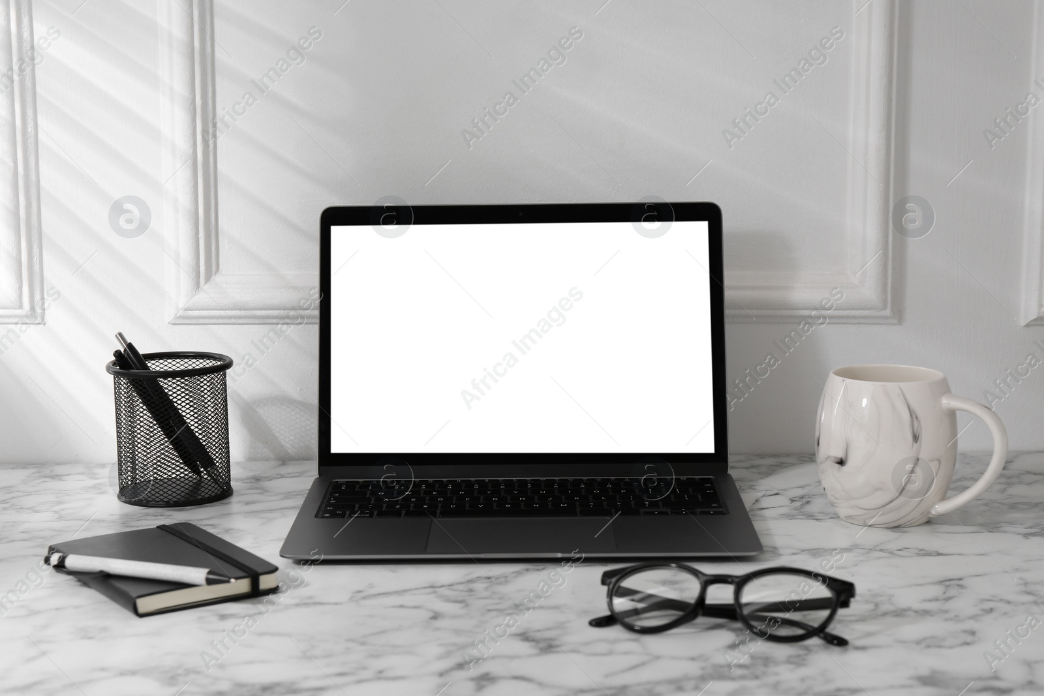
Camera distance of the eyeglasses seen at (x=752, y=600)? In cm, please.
~70.2 centimeters

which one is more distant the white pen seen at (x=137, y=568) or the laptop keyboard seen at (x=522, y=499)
the laptop keyboard

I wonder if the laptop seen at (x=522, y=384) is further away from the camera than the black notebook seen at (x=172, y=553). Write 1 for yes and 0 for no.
1

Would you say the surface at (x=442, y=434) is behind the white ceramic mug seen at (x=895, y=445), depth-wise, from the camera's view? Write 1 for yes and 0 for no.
1

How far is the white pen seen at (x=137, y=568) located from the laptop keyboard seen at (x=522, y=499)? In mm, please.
~269 millimeters

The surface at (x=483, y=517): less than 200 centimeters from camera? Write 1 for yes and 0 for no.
1

